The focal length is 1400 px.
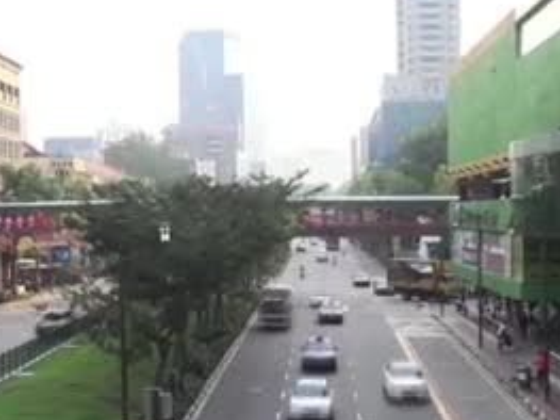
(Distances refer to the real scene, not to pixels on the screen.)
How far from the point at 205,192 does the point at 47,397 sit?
20.3 meters

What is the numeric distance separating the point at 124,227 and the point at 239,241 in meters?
8.25

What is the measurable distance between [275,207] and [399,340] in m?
10.5

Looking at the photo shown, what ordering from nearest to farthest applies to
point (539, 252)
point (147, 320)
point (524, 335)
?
point (147, 320) → point (539, 252) → point (524, 335)

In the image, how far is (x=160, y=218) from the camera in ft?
191

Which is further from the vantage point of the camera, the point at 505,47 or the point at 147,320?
the point at 505,47

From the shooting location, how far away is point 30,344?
219ft

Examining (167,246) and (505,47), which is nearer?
(167,246)

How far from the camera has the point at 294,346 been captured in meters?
75.5

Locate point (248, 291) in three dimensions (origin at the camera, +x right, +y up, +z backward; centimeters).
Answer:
(-182, -461, -7948)

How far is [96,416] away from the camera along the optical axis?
48.2 m

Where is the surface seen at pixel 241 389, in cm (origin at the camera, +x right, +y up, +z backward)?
(-158, -738, -5750)

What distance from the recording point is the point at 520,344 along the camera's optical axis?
7505cm

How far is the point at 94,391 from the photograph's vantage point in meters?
54.6

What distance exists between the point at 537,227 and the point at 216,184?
2241cm

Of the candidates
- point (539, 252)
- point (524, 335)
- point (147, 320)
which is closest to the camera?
point (147, 320)

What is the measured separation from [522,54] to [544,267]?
16234mm

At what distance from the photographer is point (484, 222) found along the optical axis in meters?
78.1

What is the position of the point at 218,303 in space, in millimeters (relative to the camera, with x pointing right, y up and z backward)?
(-3154, -4784, -71141)

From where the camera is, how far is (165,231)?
54647mm

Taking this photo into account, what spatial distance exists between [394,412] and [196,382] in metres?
11.1

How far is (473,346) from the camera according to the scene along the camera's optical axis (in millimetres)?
73880
